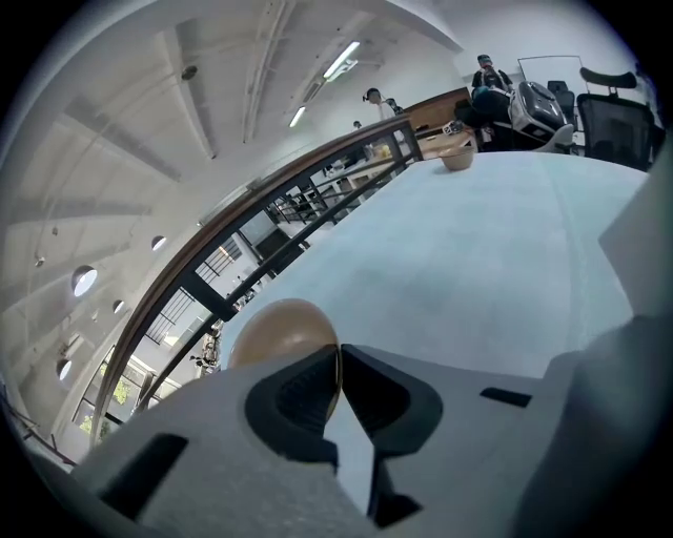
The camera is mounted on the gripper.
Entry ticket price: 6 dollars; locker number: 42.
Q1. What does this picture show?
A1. A fisheye view from a gripper shows its dark jaws at a tan, rounded object on a pale blue tabletop, with a railing, chairs and people in a white-walled room beyond.

Q2. Between the bowl located at (457, 157) and point (424, 170), what's the distance? [cm] No need to be exact. Just the number.
A2. 16

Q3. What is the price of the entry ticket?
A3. The entry ticket costs 6 dollars.

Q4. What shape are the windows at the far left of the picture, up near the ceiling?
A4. They look round.

Q5. Is it the case that point (382, 365) is closer to the camera than the bowl located at (457, 157)? Yes or no?
A5. yes

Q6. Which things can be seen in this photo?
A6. In view are a pale blue table, two tan bowl-like objects, a gripper, a railing, a black office chair, ceiling lights and people.

